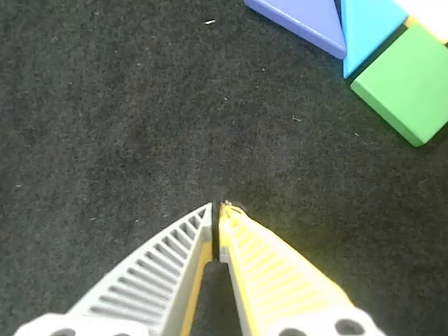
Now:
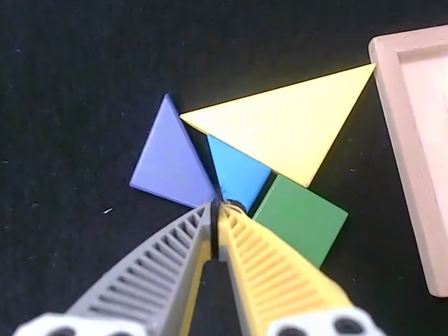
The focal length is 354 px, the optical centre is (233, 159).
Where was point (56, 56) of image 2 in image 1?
out of view
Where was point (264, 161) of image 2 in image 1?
[405, 7]
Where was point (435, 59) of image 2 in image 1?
out of view
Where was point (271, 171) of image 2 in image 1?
[405, 19]
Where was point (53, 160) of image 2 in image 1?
out of view
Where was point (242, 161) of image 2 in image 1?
out of view
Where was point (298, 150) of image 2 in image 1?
[442, 4]
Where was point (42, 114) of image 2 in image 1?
out of view
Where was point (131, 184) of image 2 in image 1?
out of view
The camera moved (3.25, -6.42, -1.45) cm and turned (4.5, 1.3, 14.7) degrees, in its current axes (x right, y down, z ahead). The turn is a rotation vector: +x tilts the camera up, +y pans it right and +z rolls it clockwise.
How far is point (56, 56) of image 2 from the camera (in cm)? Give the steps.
Same point in image 1: out of view, so can't triangulate
Depth ≈ 19.3 cm
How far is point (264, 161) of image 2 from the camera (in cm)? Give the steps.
Same point in image 1: (405, 7)
Lens distortion: small
Without the rotation = (405, 7) rotated by (-4.5, -1.3, -14.7) degrees = (351, 4)
Shift in y = 4 − 161 = -157 px
Pixels from centre = 4 − 159 = -155 px
Depth = (focal length × move down − pixels from centre × move ahead) ÷ shift = (354 × (-6.42) − (-155) × (-1.45)) ÷ (-157) = (-2272.68 − 224.75) ÷ (-157) = -2497.43 ÷ (-157) = 15.9 cm
